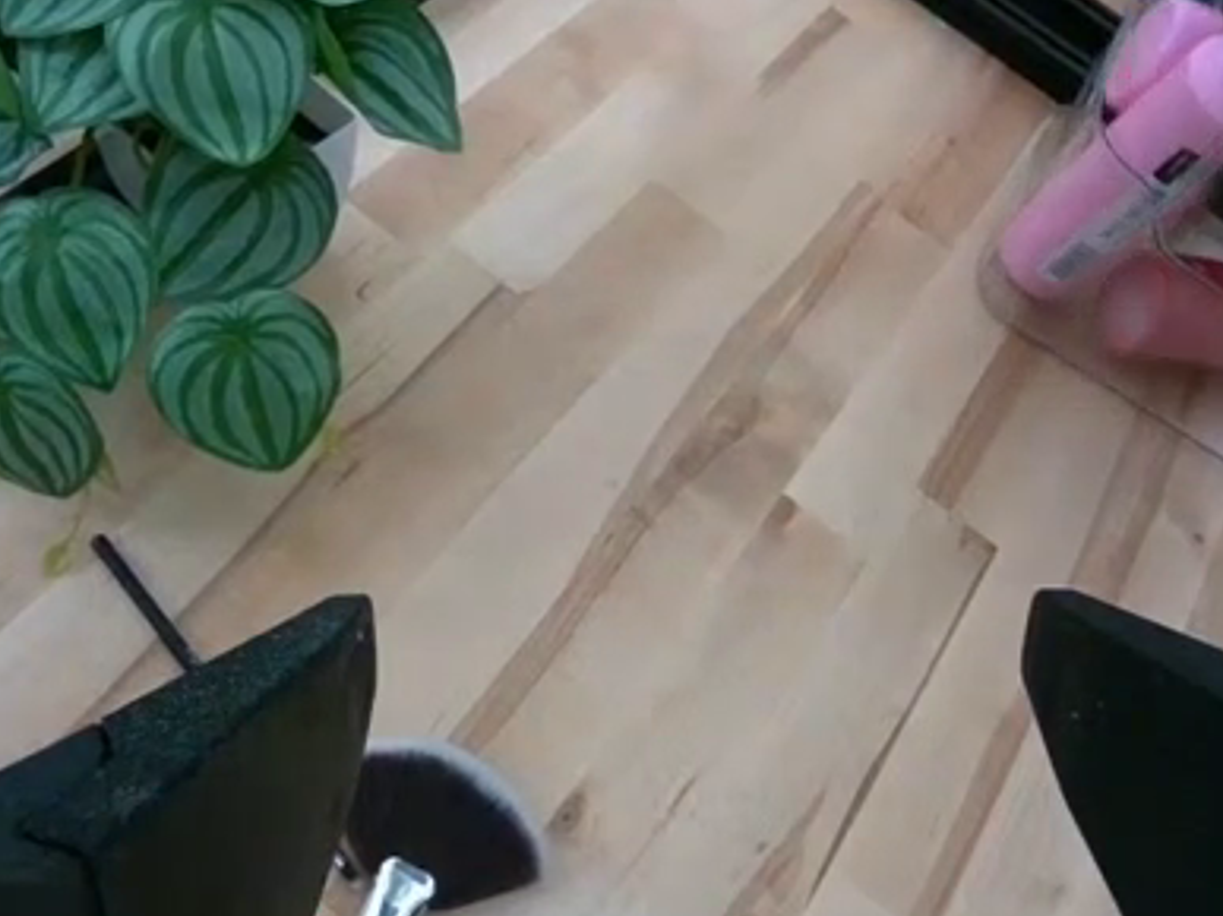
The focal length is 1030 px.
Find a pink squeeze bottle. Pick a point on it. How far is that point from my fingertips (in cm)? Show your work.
Where the fingertips would meet: pixel (704, 634), depth ≈ 11.0 cm
Pink squeeze bottle: pixel (1202, 112), depth ≈ 38.0 cm
Forward = object depth − fingertip depth = 38.0 − 11.0 = 27.0 cm
Right of the fingertips ≈ 21.2 cm
Down from the fingertips ≈ -14.8 cm
Straight-line distance = √(forward² + right² + down²) = √(27.0² + 21.2² + (-14.8)²) = 37.4 cm
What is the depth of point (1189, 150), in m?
0.39
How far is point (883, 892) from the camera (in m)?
0.35
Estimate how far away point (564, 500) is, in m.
0.39
